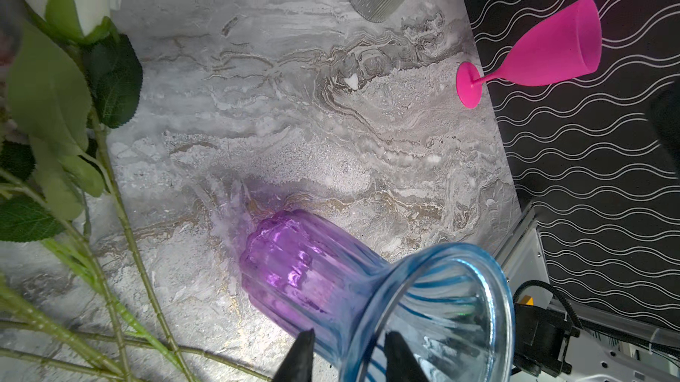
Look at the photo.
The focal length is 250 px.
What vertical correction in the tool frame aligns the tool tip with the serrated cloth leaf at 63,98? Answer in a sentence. For the arm to point straight at the serrated cloth leaf at 63,98, its up/down shift in the gripper's own frame is 7.5 cm up.
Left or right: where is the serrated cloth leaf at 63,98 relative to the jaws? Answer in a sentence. The serrated cloth leaf at 63,98 lies to the gripper's left.
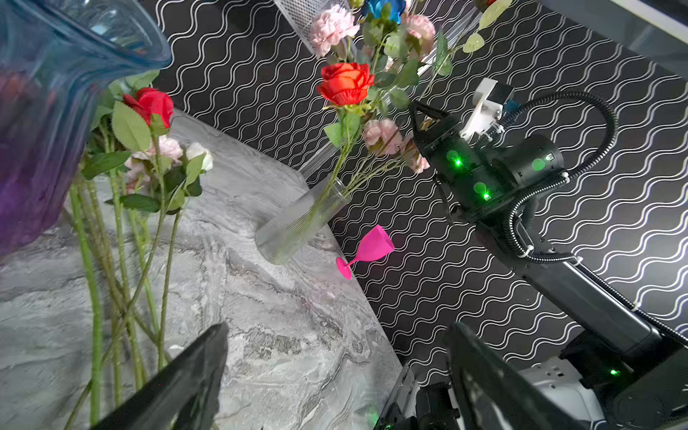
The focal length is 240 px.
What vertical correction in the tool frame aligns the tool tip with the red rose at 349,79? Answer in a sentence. For the arm to point straight at the red rose at 349,79, its up/down shift in the gripper's own frame is 7.9 cm up.
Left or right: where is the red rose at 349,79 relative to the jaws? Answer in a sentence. The red rose at 349,79 lies to the gripper's right.
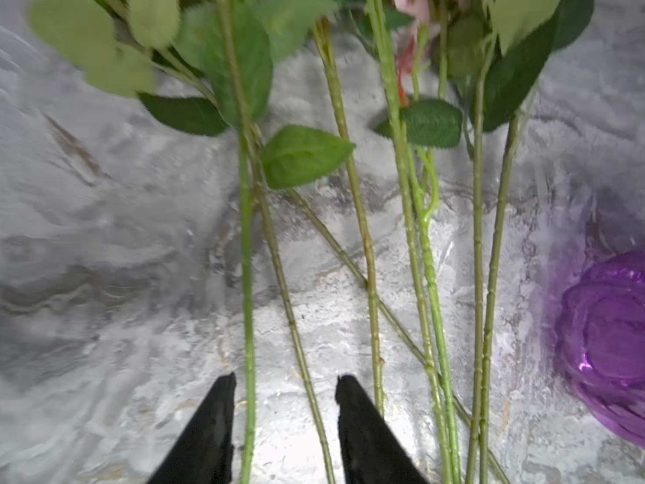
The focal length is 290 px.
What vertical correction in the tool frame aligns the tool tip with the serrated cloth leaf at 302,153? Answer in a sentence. For the arm to point straight at the serrated cloth leaf at 302,153, its up/down shift in the gripper's own frame is 5.9 cm up.
